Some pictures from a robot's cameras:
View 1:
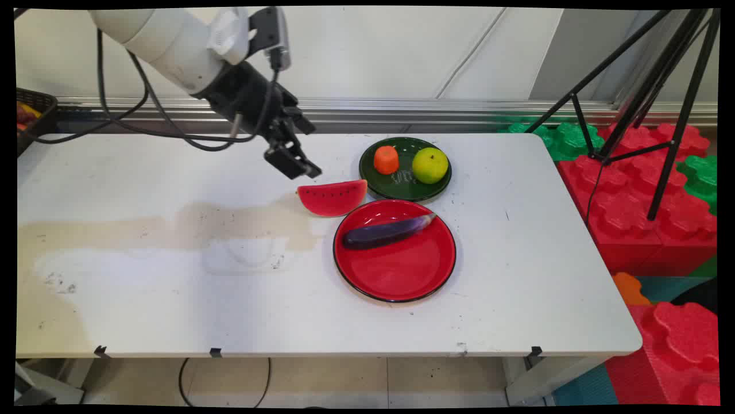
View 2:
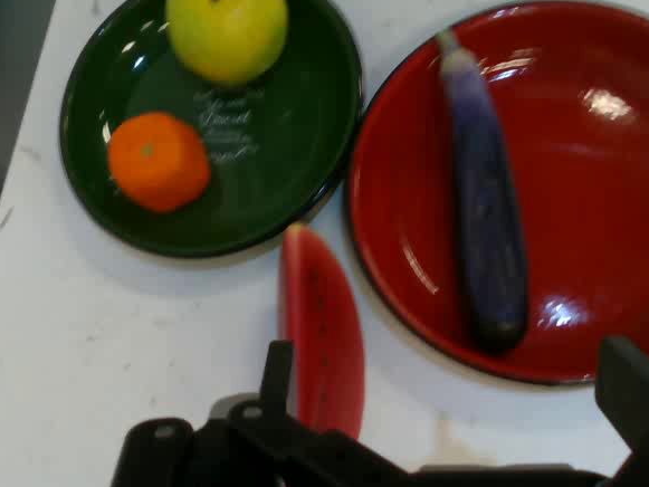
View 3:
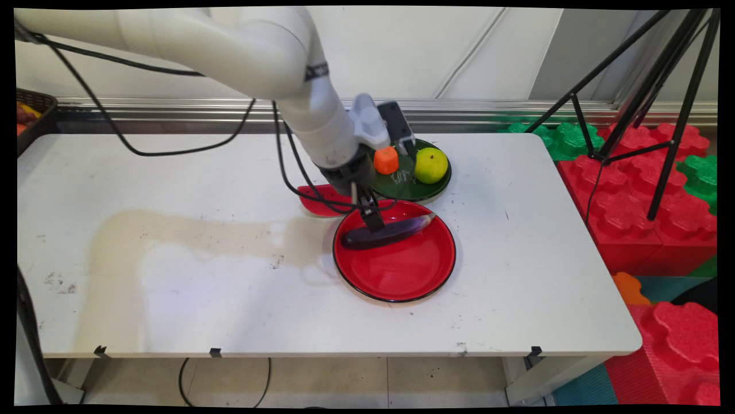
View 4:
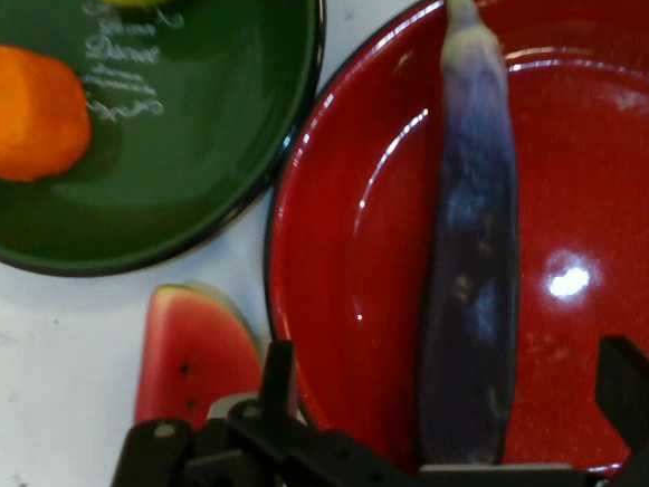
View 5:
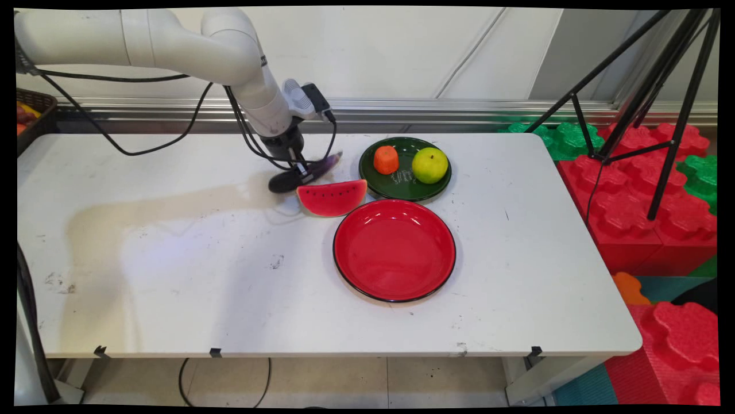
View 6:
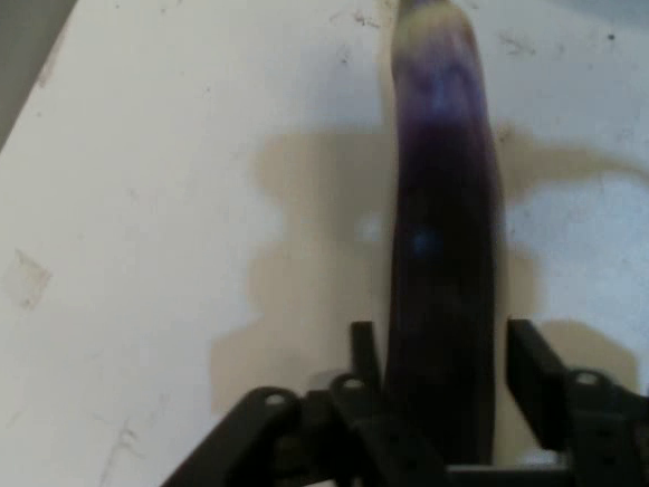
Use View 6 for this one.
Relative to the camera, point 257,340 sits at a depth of twenty-six centimetres.
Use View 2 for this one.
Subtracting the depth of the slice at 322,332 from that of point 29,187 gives fourteen centimetres.
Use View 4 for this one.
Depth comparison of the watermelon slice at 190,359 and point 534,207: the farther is point 534,207.
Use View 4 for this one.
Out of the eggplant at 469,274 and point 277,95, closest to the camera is the eggplant at 469,274.
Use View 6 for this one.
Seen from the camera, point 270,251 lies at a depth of twenty-five centimetres.
